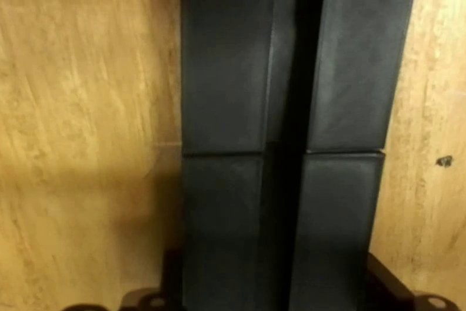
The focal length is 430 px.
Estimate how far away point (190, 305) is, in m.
0.144
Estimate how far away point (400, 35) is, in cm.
11.4
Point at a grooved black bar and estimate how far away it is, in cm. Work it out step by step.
Position in the image: (364, 24)
Edges: (316, 70), (396, 79)
Size in pixels = √((396 − 316)² + (79 − 70)²) = 81 px
Real size ≈ 2.2 cm
Distance = focal length × real size ÷ size in pixels = 430 × 2.2 ÷ 81 = 11.7 cm
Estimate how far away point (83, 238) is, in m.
0.159
